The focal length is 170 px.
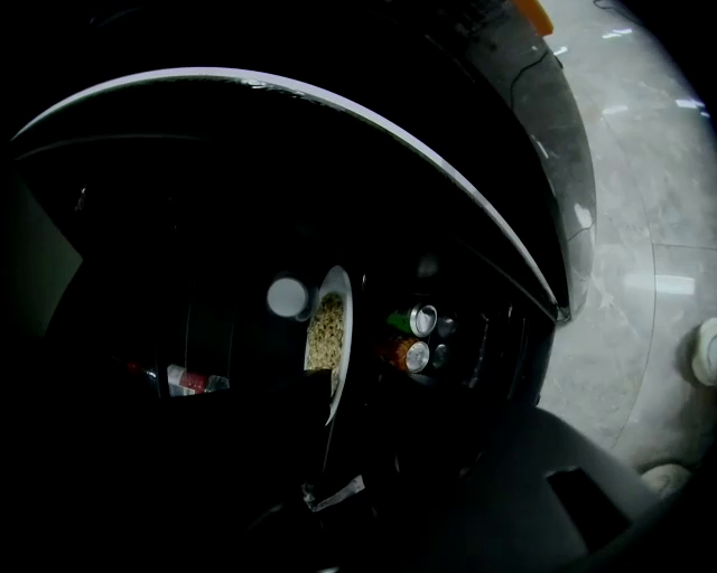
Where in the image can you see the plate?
(329, 336)

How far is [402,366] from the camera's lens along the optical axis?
0.848 feet

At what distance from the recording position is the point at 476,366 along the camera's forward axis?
0.36 m

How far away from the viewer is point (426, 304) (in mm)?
270

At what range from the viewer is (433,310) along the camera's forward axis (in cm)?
27.3

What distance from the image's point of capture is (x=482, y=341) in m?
0.36

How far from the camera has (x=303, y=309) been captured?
6.34 inches

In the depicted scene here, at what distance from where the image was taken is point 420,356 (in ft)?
0.86

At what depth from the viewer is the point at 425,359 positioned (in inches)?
10.35
